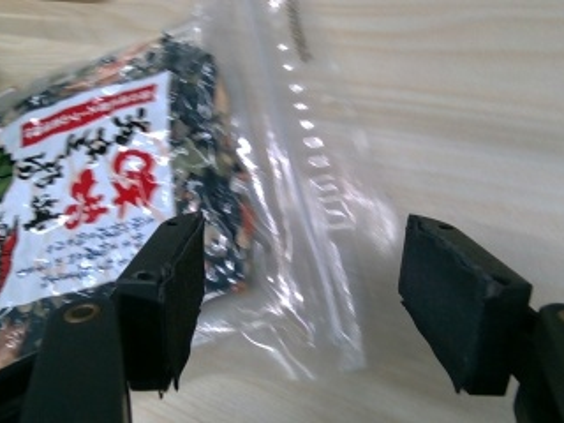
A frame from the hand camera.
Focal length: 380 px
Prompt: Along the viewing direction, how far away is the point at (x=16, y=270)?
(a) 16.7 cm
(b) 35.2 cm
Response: (a) 16.7 cm

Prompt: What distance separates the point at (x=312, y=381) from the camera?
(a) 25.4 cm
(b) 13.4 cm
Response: (b) 13.4 cm

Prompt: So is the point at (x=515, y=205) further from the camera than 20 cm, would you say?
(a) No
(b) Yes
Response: (a) No

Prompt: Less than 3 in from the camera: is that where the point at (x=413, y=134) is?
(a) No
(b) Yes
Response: (a) No

